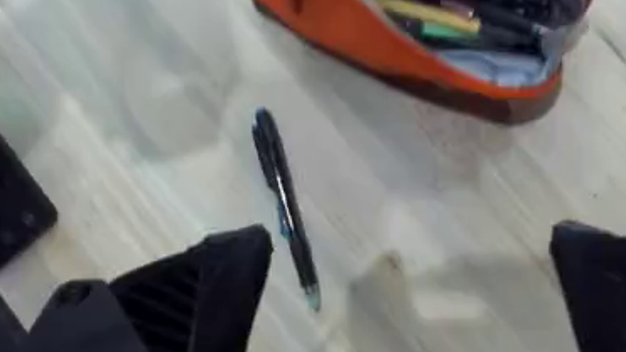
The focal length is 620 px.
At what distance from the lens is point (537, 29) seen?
366 millimetres

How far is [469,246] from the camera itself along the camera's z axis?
40.8 cm

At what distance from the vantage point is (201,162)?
461 millimetres

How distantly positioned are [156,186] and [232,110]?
3.05 inches

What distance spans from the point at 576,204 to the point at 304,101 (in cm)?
20.1

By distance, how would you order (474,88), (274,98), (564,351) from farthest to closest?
(274,98), (564,351), (474,88)

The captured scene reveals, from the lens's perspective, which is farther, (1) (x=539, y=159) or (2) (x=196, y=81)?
(2) (x=196, y=81)

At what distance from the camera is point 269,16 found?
45.8 centimetres

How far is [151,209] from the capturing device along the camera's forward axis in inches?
18.35

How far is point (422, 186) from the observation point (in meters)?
0.420

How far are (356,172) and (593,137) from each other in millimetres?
163

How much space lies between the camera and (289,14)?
42.2 cm

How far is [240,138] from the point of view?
0.455 meters

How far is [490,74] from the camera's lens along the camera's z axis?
371mm

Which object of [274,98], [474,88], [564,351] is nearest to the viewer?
[474,88]

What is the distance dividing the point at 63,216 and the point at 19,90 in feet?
0.336

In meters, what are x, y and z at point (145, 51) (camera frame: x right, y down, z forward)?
(-0.120, -0.091, 0.480)

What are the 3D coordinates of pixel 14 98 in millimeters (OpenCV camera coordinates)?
(-219, -57, 502)

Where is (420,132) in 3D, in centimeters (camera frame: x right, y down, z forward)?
(7.5, -3.0, 42.4)

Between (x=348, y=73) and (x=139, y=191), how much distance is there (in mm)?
174

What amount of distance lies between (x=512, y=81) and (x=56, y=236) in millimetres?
342

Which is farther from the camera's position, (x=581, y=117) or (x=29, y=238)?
(x=29, y=238)

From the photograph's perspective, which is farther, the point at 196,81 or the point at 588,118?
the point at 196,81
